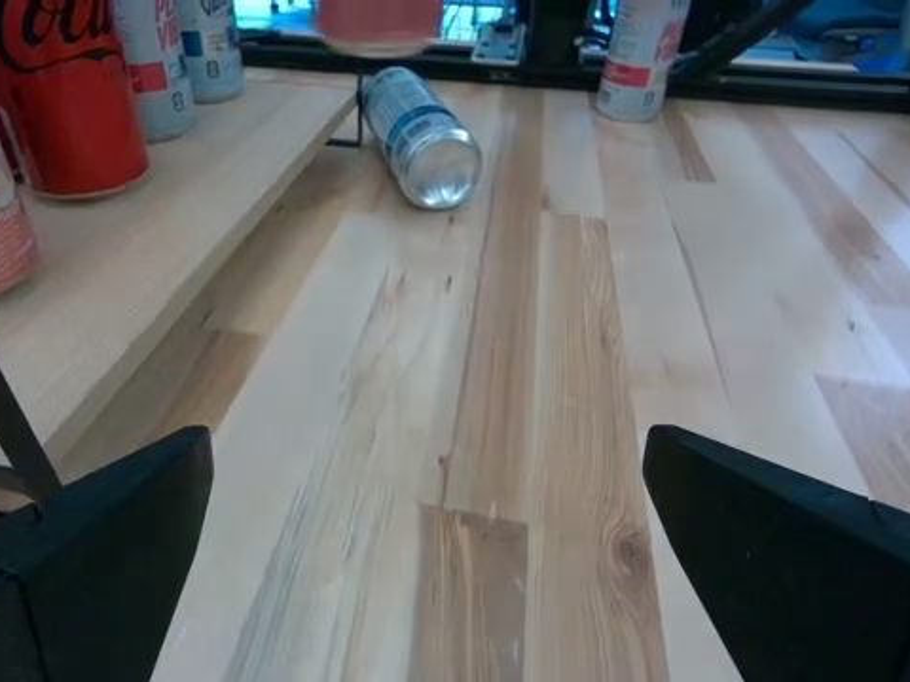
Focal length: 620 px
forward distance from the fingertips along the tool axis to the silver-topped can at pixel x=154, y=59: 12in
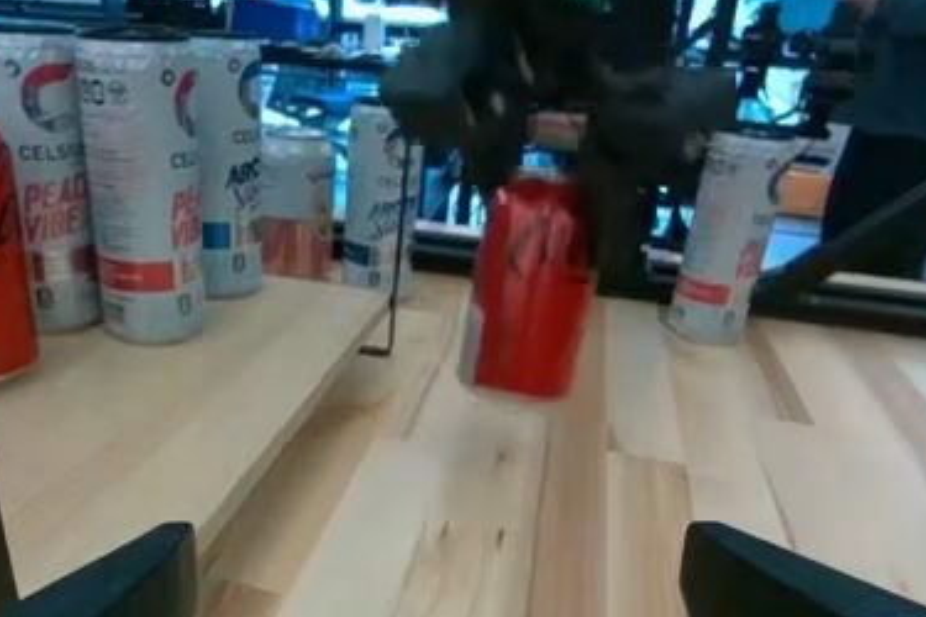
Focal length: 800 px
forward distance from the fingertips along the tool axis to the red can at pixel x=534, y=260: 11in
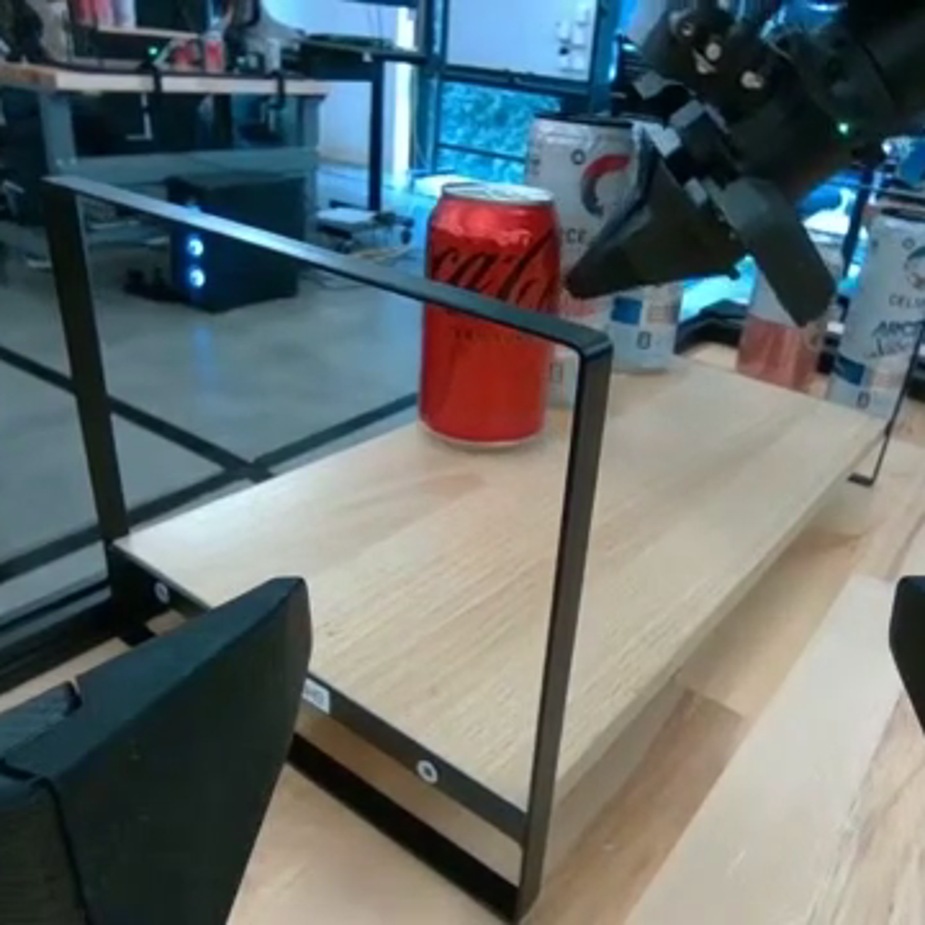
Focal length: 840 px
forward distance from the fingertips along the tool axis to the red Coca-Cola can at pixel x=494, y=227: 12in
